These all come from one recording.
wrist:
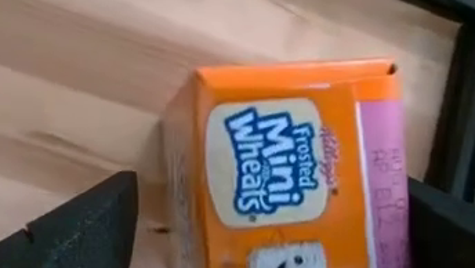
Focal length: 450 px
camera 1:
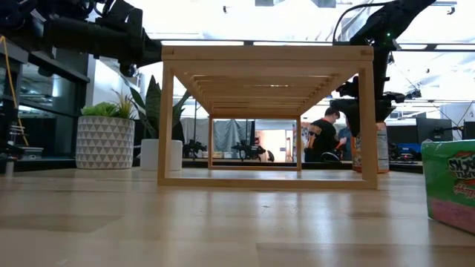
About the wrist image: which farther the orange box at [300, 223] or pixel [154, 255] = pixel [154, 255]
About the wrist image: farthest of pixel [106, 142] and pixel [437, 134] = pixel [437, 134]
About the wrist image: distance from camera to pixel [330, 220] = 8.2 cm
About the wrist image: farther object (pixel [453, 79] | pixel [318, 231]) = pixel [453, 79]
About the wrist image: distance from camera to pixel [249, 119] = 7.9 cm
